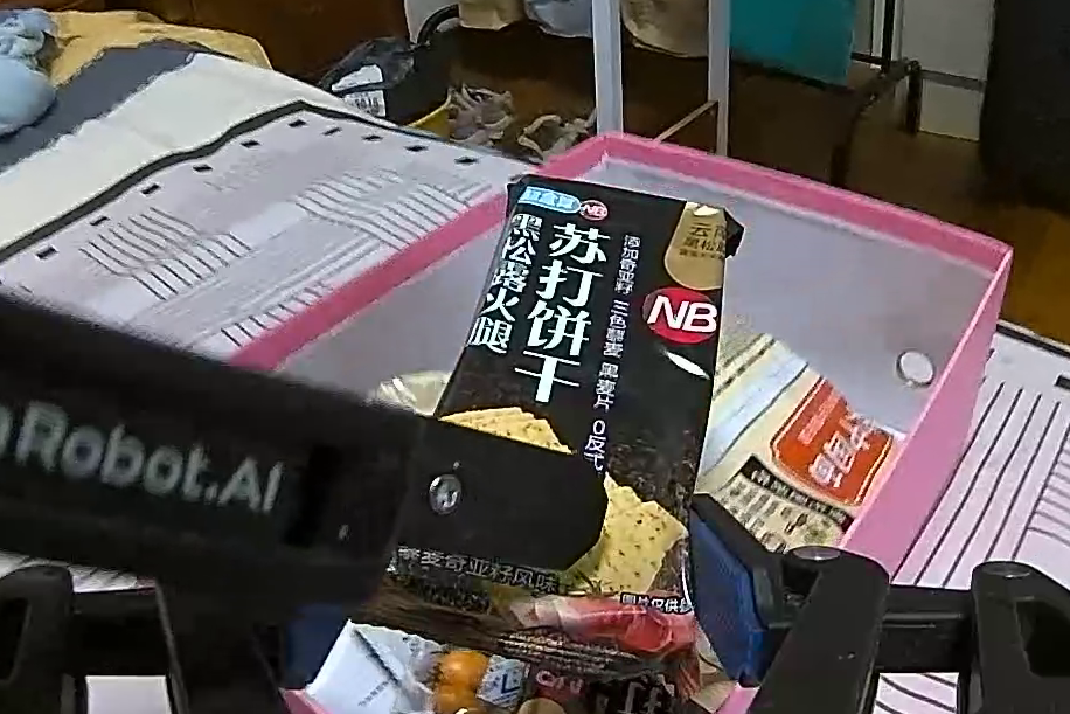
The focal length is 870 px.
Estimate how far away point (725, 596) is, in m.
0.110
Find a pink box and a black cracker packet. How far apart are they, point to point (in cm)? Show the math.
Pink box: at (856, 283), depth ~ 35.9 cm
Black cracker packet: at (590, 346), depth ~ 16.1 cm
Offset across the image ~ 13.6 cm
Depth offset = 35.9 - 16.1 = 19.8 cm
Distance = sqrt(offset across the image**2 + depth offset**2) = sqrt(13.6**2 + 19.8**2) = 24.0 cm
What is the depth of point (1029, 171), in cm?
131.8
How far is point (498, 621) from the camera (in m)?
0.139
